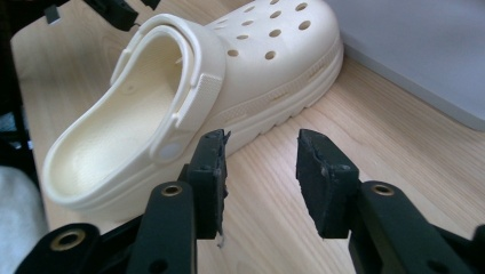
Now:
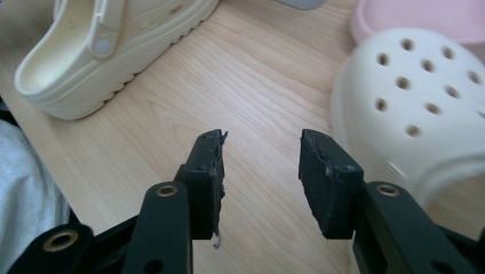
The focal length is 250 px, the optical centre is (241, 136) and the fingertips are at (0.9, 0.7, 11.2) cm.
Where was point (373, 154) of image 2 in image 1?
out of view
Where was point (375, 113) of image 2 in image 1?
out of view
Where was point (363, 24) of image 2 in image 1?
out of view
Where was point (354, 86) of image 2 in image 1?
out of view
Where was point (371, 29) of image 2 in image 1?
out of view
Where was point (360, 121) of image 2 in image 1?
out of view
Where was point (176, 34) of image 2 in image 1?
[269, 124]
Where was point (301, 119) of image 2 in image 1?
out of view
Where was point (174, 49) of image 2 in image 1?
[258, 141]
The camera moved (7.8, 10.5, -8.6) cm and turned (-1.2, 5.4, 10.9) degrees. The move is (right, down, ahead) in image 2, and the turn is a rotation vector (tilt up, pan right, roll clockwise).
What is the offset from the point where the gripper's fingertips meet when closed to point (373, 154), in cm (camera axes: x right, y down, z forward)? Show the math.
Match in image 1: out of view, so can't triangulate
Depth by eye ≈ 15.2 cm
Right of the camera = (x - centre x) * depth / focal length = (373 - 241) * 15.2 / 250 = 8.0 cm
Down from the camera = (y - centre y) * depth / focal length = (154 - 136) * 15.2 / 250 = 1.1 cm
From the fingertips = (right, down, depth) - fingertips = (8.0, 1.1, 15.2) - (0.9, 0.7, 11.2) = (7.1, 0.4, 4.0) cm
Is that point where the fingertips would close? no
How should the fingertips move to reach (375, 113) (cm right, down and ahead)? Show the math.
Match in image 1: out of view, so can't triangulate
Depth by eye ≈ 15.2 cm
Right of the camera = (x - centre x) * depth / focal length = (375 - 241) * 15.2 / 250 = 8.1 cm
Down from the camera = (y - centre y) * depth / focal length = (113 - 136) * 15.2 / 250 = -1.4 cm
From the fingertips = (right, down, depth) - fingertips = (8.1, -1.4, 15.2) - (0.9, 0.7, 11.2) = (7.2, -2.1, 4.0) cm
Is that point where the fingertips would close? no
